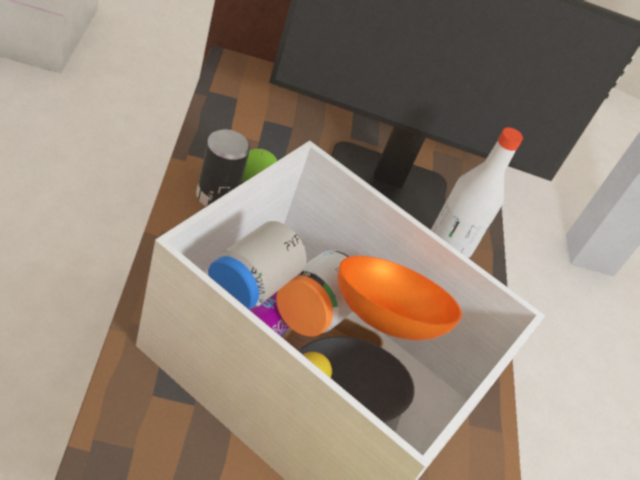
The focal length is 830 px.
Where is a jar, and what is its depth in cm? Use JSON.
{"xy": [259, 263], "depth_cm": 98.4}
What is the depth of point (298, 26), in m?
1.284
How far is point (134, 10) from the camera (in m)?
2.834
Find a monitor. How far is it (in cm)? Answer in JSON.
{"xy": [455, 80], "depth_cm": 129.5}
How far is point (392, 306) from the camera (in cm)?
109.3
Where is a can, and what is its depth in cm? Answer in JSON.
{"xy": [222, 165], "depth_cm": 126.2}
